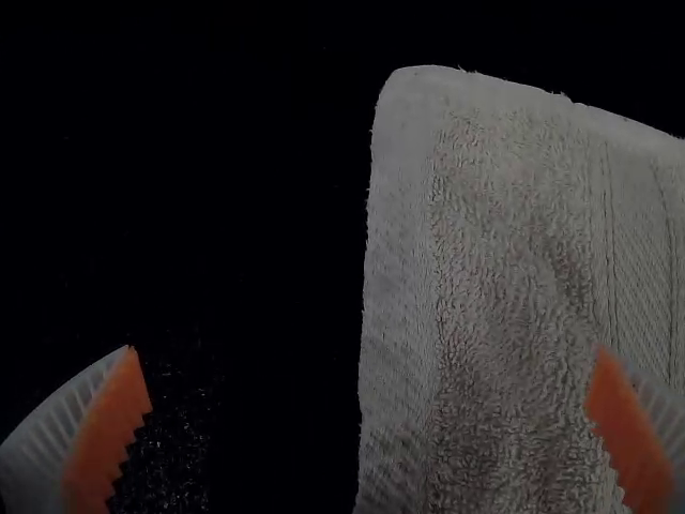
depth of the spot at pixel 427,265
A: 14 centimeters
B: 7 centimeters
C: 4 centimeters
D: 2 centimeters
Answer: A
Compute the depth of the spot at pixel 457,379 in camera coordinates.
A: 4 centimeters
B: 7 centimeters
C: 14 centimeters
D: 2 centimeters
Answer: C
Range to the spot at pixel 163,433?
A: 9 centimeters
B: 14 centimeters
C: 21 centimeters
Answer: B
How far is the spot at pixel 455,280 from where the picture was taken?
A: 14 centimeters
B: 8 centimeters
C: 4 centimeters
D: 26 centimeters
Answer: A
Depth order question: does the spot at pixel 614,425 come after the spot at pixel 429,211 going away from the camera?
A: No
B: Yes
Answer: A
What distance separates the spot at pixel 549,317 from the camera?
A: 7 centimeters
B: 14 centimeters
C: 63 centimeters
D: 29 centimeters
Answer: B
